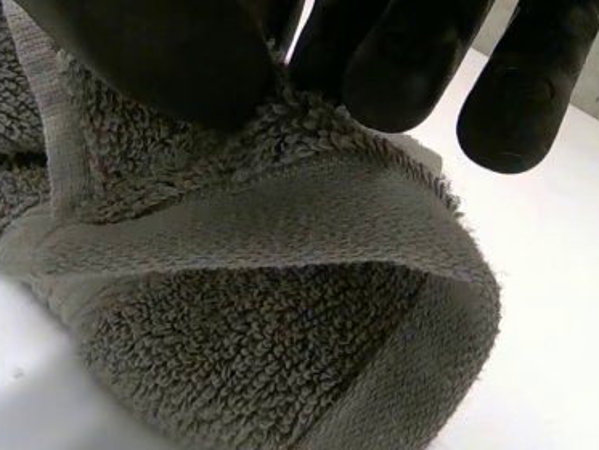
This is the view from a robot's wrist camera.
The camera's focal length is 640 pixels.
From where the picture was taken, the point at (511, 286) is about 10.8 inches away.
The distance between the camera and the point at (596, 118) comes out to 25.1 inches.
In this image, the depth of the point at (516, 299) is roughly 10.6 inches.
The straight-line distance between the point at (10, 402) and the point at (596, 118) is 25.0 inches.
